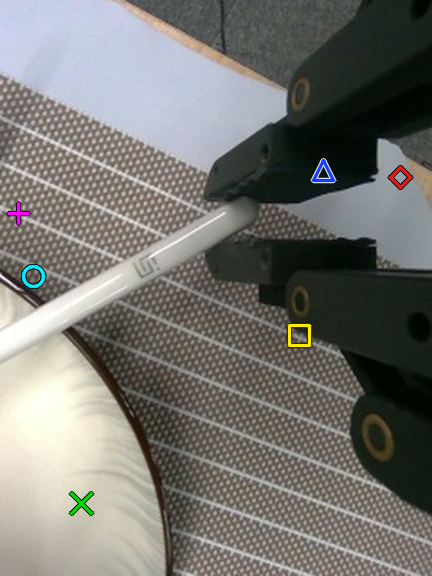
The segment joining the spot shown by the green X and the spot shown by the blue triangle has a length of 11.8 centimeters.
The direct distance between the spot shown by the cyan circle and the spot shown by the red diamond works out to 13.1 centimeters.
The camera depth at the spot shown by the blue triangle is 7.4 centimeters.
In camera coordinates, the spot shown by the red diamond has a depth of 14.0 centimeters.
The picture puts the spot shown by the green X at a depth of 12.4 centimeters.
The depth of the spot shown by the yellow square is 13.8 centimeters.
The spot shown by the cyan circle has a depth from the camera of 12.3 centimeters.
